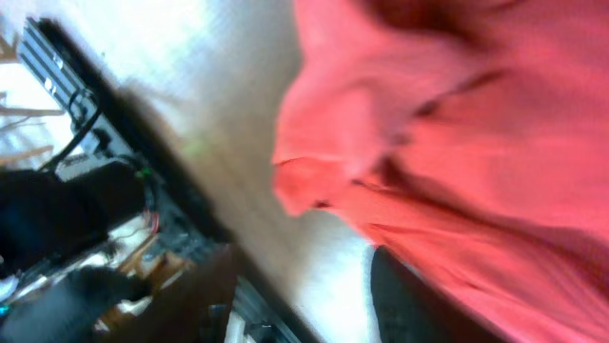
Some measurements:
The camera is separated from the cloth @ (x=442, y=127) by 20.4 centimetres.
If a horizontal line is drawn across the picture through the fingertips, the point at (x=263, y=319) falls below it.
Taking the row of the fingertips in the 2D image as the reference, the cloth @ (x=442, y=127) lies above it.
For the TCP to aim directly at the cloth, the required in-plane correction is 9.3 centimetres right and 1.2 centimetres up.
